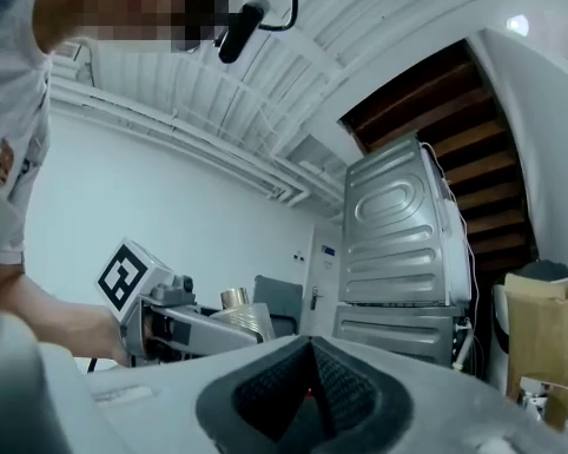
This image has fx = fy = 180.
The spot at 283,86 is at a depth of 149.6 cm.
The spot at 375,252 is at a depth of 69.1 cm.
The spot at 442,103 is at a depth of 97.8 cm.
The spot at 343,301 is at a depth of 73.6 cm.
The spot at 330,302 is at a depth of 256.1 cm.
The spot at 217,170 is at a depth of 234.0 cm.
